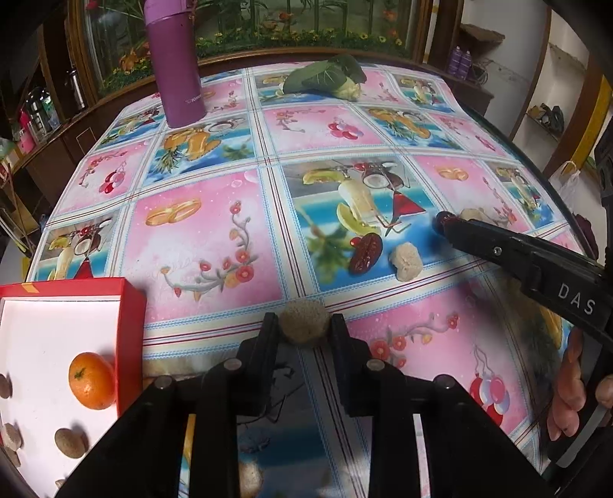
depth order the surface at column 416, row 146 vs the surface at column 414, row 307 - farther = surface at column 416, row 146
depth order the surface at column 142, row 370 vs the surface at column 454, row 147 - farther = surface at column 454, row 147
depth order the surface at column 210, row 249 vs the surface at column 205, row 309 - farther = surface at column 210, row 249
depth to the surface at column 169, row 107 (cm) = 23.6
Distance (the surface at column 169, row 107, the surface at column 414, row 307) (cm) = 36.4
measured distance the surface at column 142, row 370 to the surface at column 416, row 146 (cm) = 33.6
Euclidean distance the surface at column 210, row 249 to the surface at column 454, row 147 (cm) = 33.0
